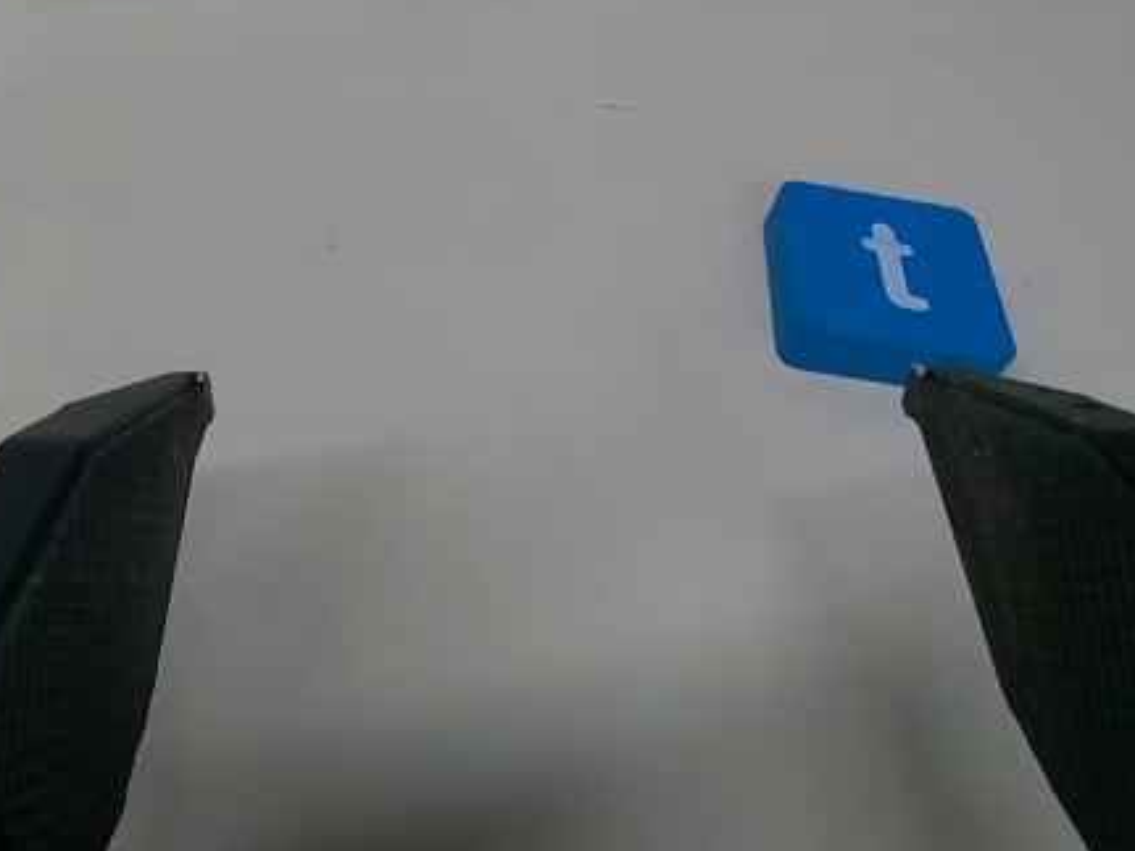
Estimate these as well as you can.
sensor-to-blue tile located at (880, 283) distance	6 in.
